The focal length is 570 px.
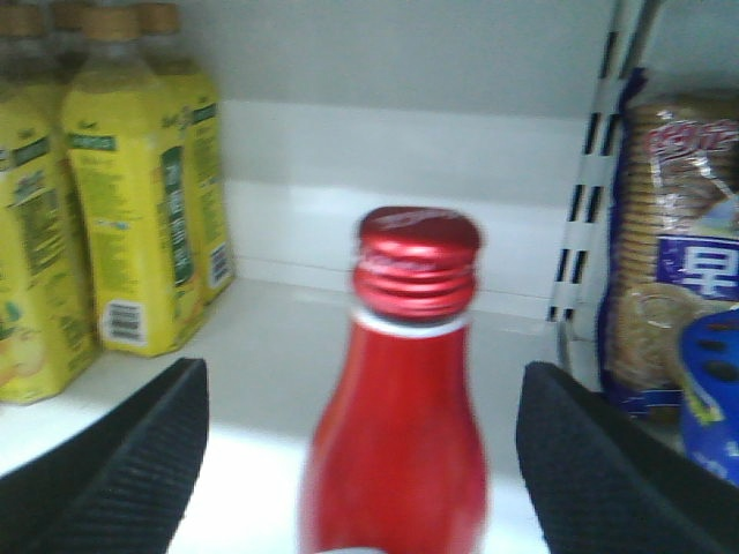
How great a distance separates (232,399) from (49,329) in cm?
11.4

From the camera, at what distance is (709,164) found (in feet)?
1.004

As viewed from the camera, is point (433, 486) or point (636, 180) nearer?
point (433, 486)

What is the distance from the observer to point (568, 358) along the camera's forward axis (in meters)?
0.403

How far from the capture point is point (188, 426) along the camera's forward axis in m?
0.103

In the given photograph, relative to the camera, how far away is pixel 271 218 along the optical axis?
1.531 ft

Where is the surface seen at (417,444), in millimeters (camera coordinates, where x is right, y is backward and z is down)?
(11, -127, 41)

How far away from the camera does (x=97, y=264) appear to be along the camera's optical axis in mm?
363

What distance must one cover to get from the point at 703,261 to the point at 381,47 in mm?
240

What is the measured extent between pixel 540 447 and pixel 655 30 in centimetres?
32.0

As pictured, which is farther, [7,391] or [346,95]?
[346,95]

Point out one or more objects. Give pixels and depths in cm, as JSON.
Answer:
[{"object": "coke", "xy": [398, 394], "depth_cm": 12.6}]

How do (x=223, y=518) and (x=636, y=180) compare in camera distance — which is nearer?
(x=223, y=518)

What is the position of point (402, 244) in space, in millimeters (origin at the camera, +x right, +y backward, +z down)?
(7, -114, -3)

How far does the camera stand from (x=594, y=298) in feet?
1.386

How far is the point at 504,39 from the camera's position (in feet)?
1.214

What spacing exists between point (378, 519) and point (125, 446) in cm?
6.9

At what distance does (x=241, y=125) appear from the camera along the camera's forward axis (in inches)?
17.20
